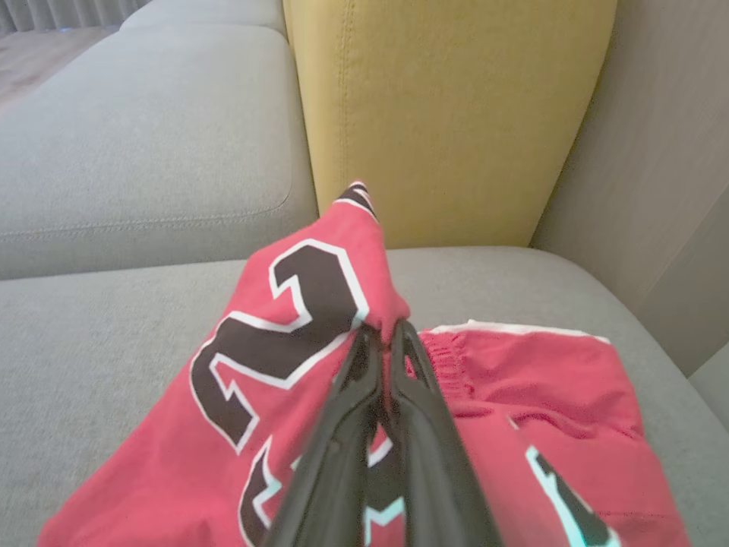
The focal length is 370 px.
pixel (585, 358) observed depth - 0.24 m
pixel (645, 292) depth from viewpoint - 0.39 m
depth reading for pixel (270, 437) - 0.10 m
